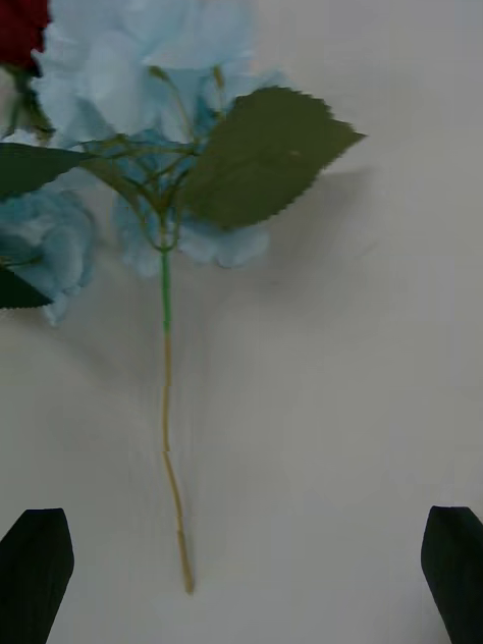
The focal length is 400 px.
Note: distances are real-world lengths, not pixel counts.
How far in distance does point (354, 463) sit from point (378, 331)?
0.073 metres

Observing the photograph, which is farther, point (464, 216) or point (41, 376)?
point (41, 376)

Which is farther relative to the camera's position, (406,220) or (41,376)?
(41,376)

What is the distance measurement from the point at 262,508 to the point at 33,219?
23.0cm

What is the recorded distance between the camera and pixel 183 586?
9.29 inches

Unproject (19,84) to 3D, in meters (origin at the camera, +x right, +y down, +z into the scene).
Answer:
(-0.170, -0.183, 0.302)

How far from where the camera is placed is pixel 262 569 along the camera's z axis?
0.736 ft

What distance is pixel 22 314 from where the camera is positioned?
299 mm

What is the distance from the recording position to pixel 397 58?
0.242 metres

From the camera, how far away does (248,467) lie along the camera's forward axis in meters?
0.235

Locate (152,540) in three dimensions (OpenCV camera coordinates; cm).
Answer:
(-5.5, 13.5, 24.5)

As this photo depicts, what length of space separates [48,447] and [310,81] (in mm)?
303

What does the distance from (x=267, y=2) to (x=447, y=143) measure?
163 millimetres

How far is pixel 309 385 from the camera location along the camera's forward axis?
23.1cm

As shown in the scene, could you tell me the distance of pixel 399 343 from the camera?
22.0 centimetres

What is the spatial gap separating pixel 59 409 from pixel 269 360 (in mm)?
154

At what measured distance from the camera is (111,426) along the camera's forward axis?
264 mm

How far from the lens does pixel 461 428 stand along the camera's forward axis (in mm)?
206

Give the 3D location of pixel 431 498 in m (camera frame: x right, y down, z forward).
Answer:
(0.098, 0.091, 0.205)

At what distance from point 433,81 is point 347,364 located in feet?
0.572
